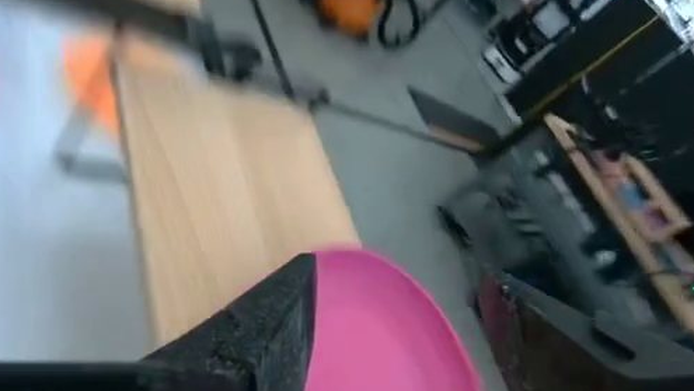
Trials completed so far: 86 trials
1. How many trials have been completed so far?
86 trials.
2. Compare the spot at pixel [630, 194] with the magenta plate at [403, 356]: which one is closer to the camera? Format: JSON
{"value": "magenta plate at [403, 356]"}
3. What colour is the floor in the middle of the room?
The floor is grey.
4. For the spot at pixel [603, 38] and the spot at pixel [153, 255], whose distance to the camera is larger? Format: JSON
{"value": "spot at pixel [603, 38]"}
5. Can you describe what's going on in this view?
The view is tilted and blurry, showing a bright pink plate-like object near the dark gripper at the bottom, with a light wooden surface beside it. Beyond that is a cluttered workspace with a grey floor, shelves of assorted items on the right and something orange at the top.
6. Of the spot at pixel [358, 131] and the spot at pixel [405, 377], which has the smaller depth? Format: JSON
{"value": "spot at pixel [405, 377]"}
7. farther from camera: the spot at pixel [536, 198] than the spot at pixel [576, 66]? Format: JSON
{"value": false}
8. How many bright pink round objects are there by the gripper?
Just one.
